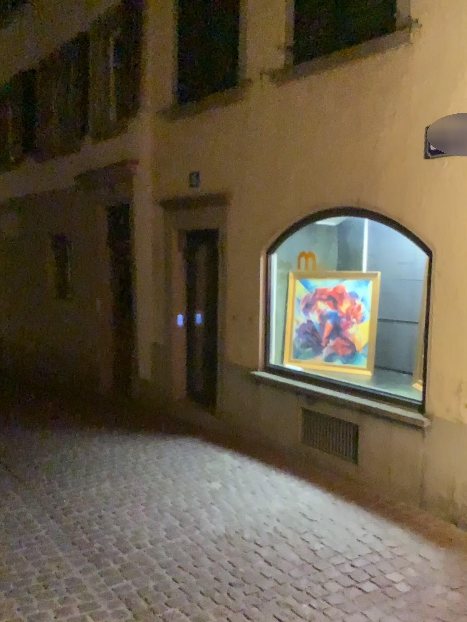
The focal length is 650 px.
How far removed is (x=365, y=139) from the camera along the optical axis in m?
4.84

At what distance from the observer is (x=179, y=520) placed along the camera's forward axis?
4.35 meters

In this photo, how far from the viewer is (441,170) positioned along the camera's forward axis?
4258 mm

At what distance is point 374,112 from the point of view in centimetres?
476

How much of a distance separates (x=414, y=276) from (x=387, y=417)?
105cm

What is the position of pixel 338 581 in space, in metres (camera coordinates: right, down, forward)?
(0.56, 1.46, 3.49)

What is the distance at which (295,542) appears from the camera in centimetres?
400

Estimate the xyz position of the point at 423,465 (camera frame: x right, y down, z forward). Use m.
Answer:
(1.31, 1.06, 4.45)

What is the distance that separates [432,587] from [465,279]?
1860mm

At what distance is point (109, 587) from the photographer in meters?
3.49

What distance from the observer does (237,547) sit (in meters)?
3.93

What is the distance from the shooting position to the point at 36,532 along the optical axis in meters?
4.20

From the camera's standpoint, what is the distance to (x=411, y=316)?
482 cm

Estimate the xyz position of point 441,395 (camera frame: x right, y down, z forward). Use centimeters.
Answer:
(139, 57, 433)
